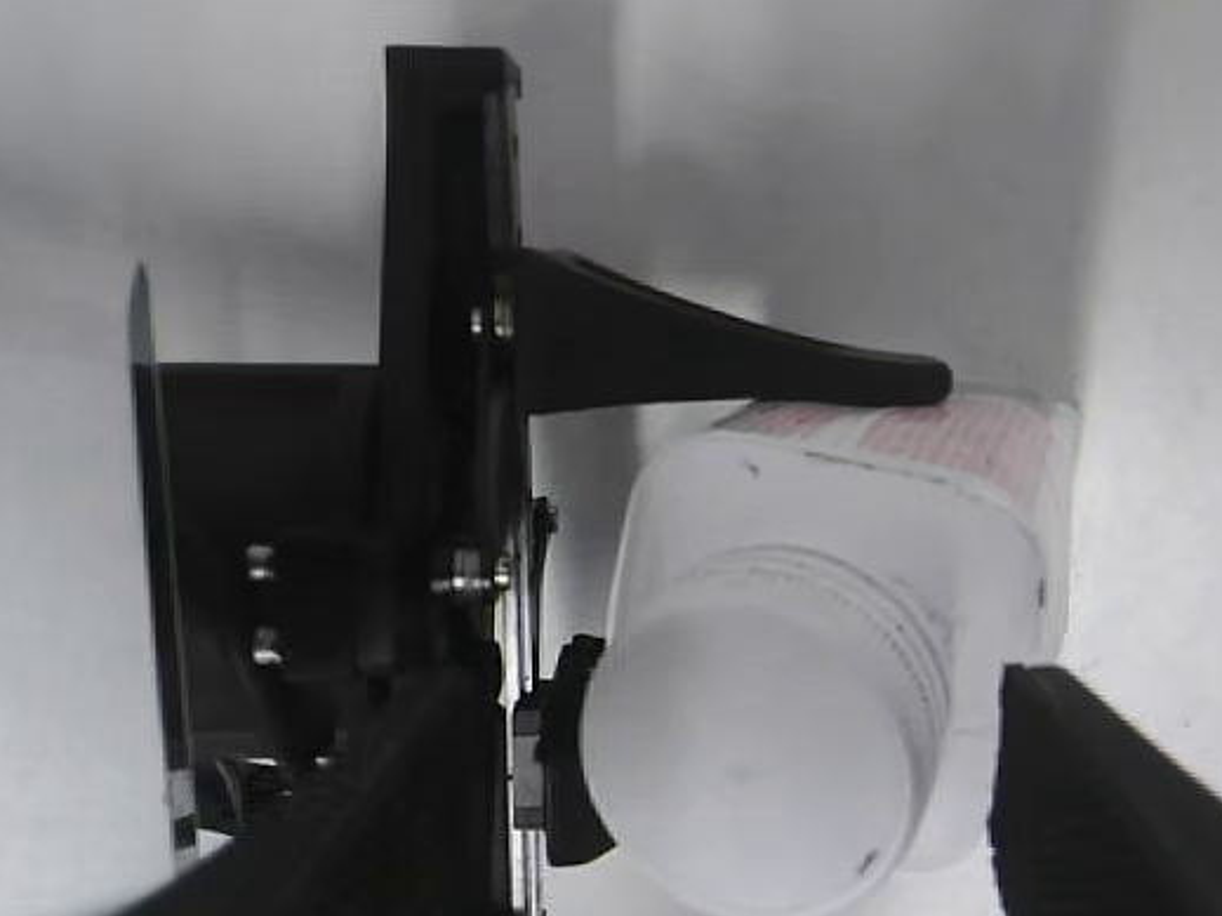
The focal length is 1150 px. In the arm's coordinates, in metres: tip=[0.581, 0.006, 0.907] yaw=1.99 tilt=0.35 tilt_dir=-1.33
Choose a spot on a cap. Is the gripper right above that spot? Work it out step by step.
Cap: pixel (756, 759)
Going straight down, the gripper lands at: (743, 749)
Offset right in the picture ≈ 0.001 m
Offset up in the picture ≈ -0.002 m
Picture right, in the arm's axes = (cos(yaw), sin(yaw)) = (cos(1.99), sin(1.99)) = (-0.407, 0.913)
Picture up, in the arm's axes = (-sin(yaw), cos(yaw)) = (-0.913, -0.407)
Move = offset right × picture right + offset up × picture up = 0.001 × (-0.407, 0.913) + (-0.002) × (-0.913, -0.407) = (0.001, 0.002) m
Goal = tip + move = (0.581, 0.006) + (0.001, 0.002) = (0.582, 0.008) m
Length of the move = √(0.001² + 0.002²) = 0.002 m
Lined up (within 0.02 m)? 0.002 < 0.02, so yes
